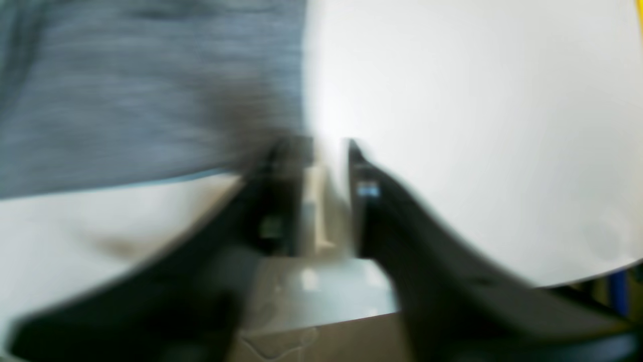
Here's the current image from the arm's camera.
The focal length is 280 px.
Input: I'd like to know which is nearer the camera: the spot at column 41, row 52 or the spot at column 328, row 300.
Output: spot at column 41, row 52
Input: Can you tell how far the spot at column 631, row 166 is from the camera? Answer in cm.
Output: 21.8
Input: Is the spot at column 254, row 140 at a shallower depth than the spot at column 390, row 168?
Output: Yep.
